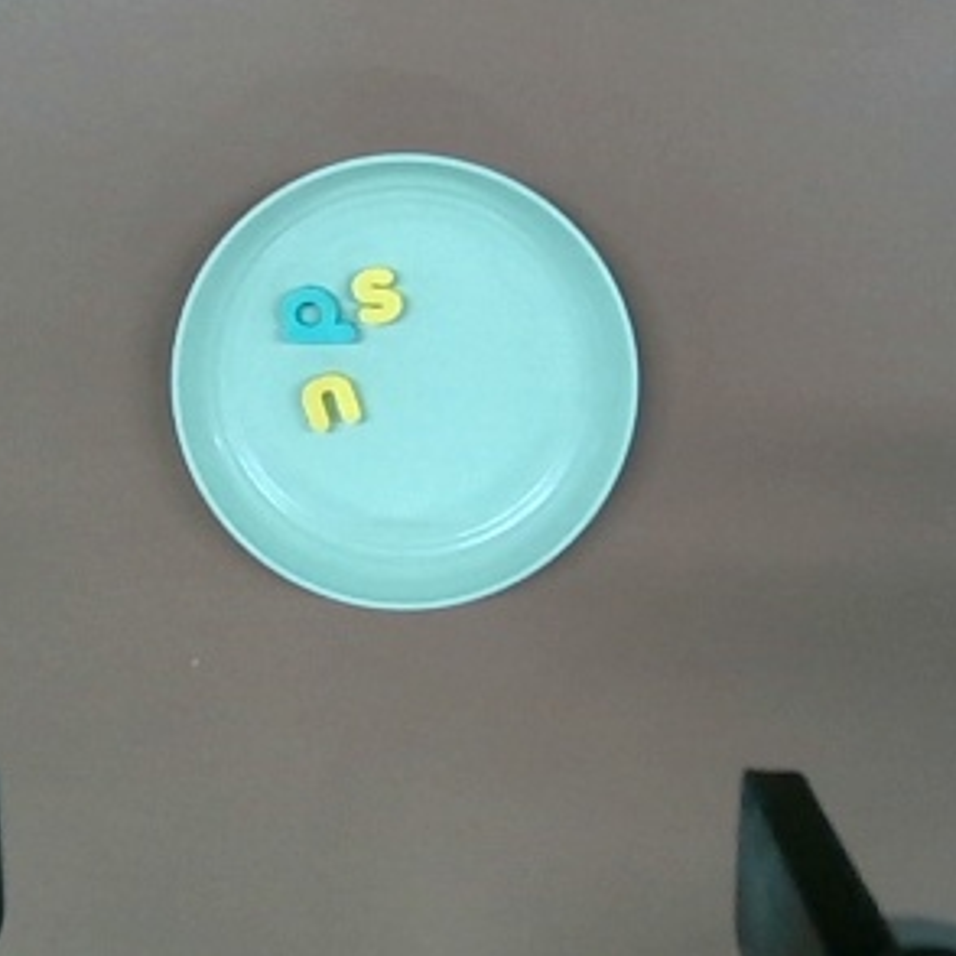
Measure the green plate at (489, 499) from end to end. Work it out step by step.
Physical size ≈ 20.0 cm
Edges: (170, 382), (638, 382)
Size in pixels = 638 − 170 = 468 px
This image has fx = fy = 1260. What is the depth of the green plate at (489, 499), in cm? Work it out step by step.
Distance from the camera = focal length × physical size ÷ size in pixels = 1260 × 20.0 ÷ 468 = 53.8 cm
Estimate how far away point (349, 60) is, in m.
0.537
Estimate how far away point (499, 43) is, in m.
0.536
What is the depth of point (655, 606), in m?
0.580
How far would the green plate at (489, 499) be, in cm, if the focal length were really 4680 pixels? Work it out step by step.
Distance from the camera = focal length × physical size ÷ size in pixels = 4680 × 20.0 ÷ 468 = 200.0 cm
